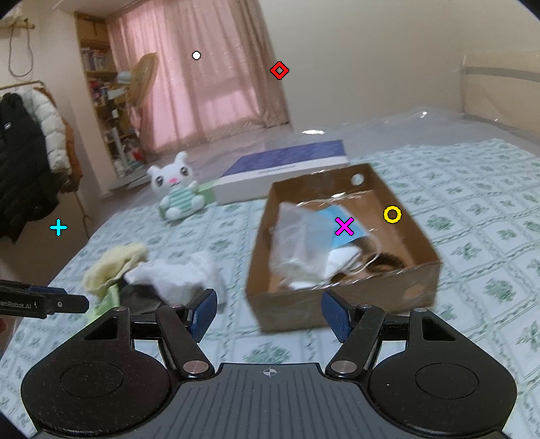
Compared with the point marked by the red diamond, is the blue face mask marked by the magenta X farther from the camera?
No.

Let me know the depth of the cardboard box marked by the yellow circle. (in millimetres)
383

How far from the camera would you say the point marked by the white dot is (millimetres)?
1733

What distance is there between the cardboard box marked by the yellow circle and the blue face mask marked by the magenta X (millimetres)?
85

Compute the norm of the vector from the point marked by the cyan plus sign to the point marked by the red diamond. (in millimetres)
1643

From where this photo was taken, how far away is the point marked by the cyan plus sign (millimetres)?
1194

